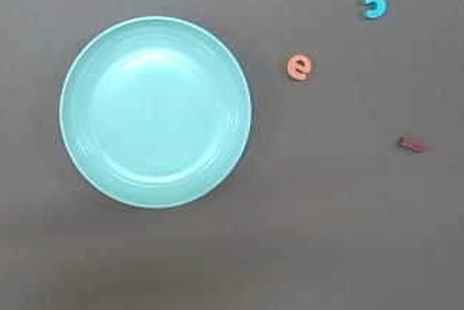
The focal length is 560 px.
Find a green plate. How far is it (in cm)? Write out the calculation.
Location: (153, 103)
Opposite edges: (88, 44), (222, 179)
Size in pixels = √((222 - 88)² + (179 - 44)²) = 190 px
Actual size ≈ 19.7 cm
Distance from the camera = focal length · actual size / size in pixels = 560 · 19.7 / 190 = 58.1 cm
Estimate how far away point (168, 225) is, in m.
0.621
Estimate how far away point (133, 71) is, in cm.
58.9
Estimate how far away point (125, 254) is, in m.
0.625
